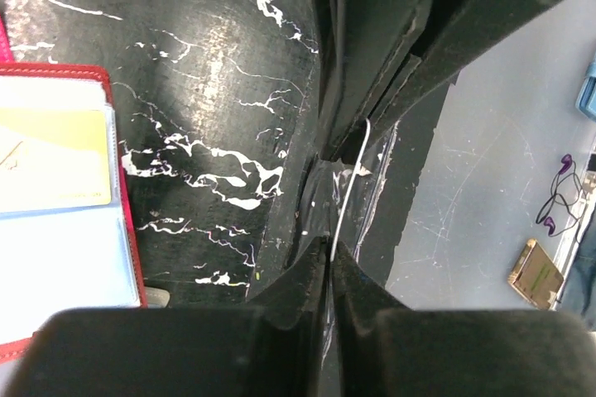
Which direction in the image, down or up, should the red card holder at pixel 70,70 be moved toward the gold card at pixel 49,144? down
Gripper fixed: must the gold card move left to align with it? nope
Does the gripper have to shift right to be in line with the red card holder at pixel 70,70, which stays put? nope
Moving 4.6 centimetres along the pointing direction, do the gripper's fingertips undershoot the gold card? yep
